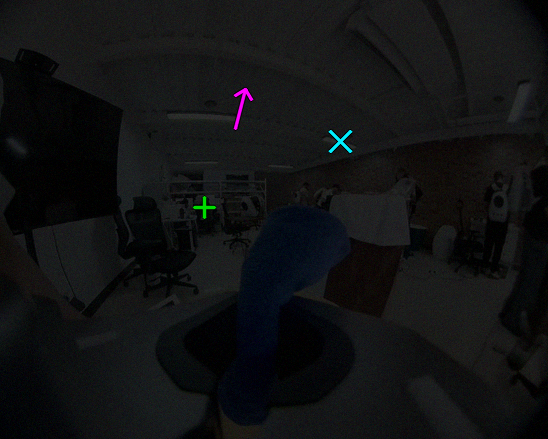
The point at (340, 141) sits 305cm from the camera.
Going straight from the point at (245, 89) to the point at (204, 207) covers 294cm.
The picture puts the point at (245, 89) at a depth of 186cm.
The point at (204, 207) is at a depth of 377cm.
